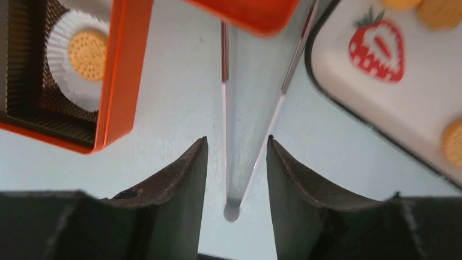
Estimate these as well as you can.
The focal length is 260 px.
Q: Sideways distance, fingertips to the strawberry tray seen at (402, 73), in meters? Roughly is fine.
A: Around 0.15 meters to the right.
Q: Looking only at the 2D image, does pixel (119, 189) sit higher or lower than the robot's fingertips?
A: Pixel (119, 189) is lower in the 2D image.
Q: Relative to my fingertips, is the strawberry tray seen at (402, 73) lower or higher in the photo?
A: In the photo, the strawberry tray seen at (402, 73) appears higher than the fingertips.
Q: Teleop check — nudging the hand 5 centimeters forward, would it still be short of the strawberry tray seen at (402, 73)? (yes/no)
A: Yes.
